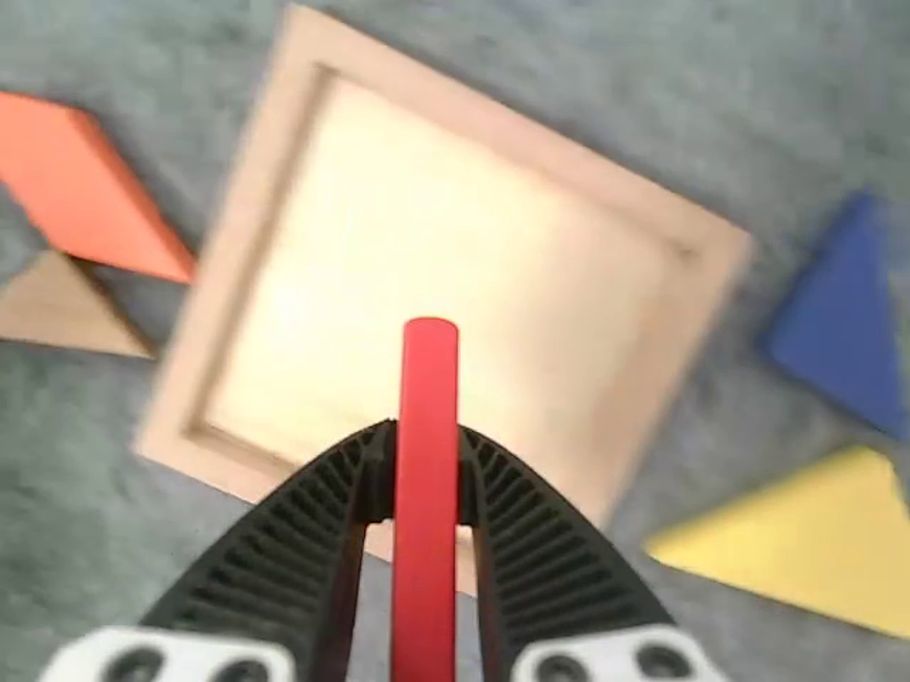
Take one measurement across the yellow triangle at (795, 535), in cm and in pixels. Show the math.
Physical size ≈ 4.3 cm
Opposite edges: (775, 600), (818, 462)
Apparent size = √((818 − 775)² + (600 − 462)²) = 145 px
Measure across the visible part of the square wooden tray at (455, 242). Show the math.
Physical size ≈ 13.3 cm
Opposite edges: (211, 226), (661, 414)
Apparent size = √((661 − 211)² + (414 − 226)²) = 488 px
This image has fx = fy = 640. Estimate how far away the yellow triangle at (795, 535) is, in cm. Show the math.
Depth = focal length × physical size ÷ apparent size = 640 × 4.3 ÷ 145 = 19.0 cm
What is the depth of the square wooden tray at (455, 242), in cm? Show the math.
Depth = focal length × physical size ÷ apparent size = 640 × 13.3 ÷ 488 = 17.4 cm
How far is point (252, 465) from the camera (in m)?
0.19
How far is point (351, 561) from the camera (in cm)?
10.0
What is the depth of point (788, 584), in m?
0.19
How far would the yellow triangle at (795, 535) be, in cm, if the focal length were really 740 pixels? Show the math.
Depth = focal length × physical size ÷ apparent size = 740 × 4.3 ÷ 145 = 21.9 cm
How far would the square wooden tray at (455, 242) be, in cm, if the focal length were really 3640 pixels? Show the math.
Depth = focal length × physical size ÷ apparent size = 3640 × 13.3 ÷ 488 = 99.2 cm
